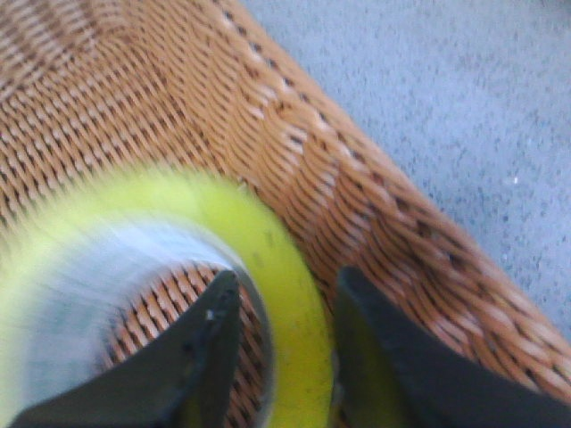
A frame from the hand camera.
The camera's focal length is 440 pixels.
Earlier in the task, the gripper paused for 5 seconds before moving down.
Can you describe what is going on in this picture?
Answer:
A round, ring-shaped object that looks like a roll of tape sits in a brown woven basket on a grey speckled surface. Two dark gripper fingers reach in from the bottom, one on each side of the ring's edge. The ring and the fingers are blurry.
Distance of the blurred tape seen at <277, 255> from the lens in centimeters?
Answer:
13.0 cm
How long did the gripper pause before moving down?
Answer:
It paused for 5 seconds.
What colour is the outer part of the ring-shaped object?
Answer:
It is yellow, with a slightly greenish tint.
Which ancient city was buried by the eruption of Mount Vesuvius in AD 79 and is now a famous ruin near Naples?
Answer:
Pompeii
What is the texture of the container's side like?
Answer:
It has a ridged, woven texture like wicker.
